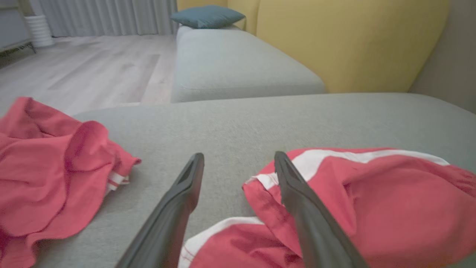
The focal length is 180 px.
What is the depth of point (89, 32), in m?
2.821
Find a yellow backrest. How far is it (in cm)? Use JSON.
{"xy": [362, 41], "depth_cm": 56.0}
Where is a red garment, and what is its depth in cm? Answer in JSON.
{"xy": [60, 156], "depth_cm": 19.5}
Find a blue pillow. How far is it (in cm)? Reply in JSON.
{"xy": [209, 17], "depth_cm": 140.8}
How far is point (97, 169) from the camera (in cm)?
20.3
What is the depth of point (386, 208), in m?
0.168
